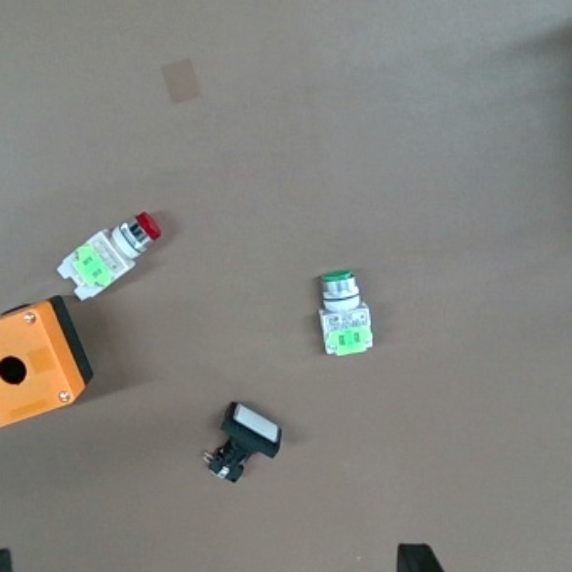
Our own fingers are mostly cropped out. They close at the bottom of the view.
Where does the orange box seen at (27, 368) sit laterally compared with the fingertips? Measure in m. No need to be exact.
left: 0.15 meters
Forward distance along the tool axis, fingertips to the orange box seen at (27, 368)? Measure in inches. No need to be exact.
12 inches
